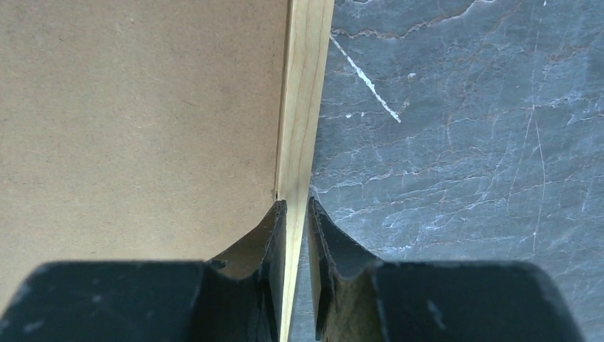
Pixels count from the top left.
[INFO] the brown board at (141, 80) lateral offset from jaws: Left by 0.063 meters
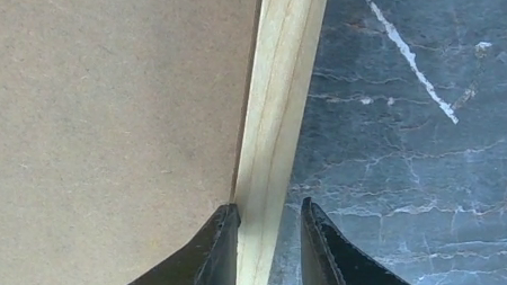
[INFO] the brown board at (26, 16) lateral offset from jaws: Left by 0.065 meters
